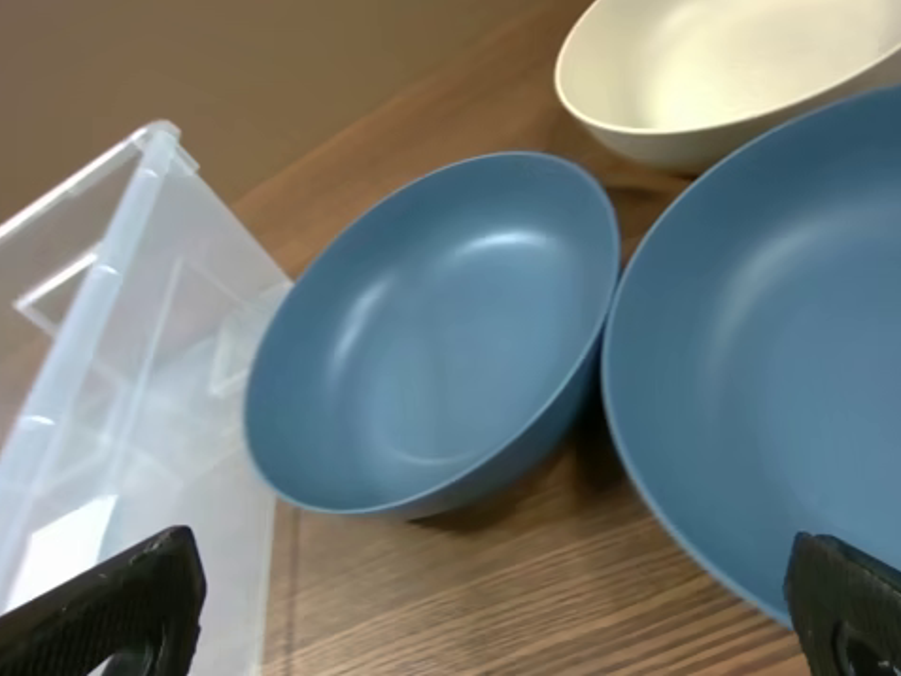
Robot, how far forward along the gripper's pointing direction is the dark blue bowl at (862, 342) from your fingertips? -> 13.2 centimeters or so.
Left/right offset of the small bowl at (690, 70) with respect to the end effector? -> It's 10.7 centimeters to the right.
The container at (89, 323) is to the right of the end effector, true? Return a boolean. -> False
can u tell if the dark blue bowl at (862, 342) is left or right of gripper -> Easy: right.
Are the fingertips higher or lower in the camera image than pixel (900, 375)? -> In the camera image, the fingertips appear lower than pixel (900, 375).
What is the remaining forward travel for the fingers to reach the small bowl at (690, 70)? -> Around 33.3 centimeters to go.
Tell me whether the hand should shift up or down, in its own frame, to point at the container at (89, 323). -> To aim directly at the container at (89, 323), the end effector must shift, in its own frame, down.
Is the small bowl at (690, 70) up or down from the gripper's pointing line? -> In the gripper's own frame, pointing straight at the small bowl at (690, 70) requires the gripper to move up.
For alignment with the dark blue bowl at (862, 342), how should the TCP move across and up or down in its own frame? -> Go 12.9 centimeters to the right and 2.5 centimeters down.
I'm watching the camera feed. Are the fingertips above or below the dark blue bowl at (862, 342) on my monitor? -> In the picture, the fingertips are below the dark blue bowl at (862, 342).
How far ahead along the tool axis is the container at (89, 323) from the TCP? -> Still 14.4 centimeters.
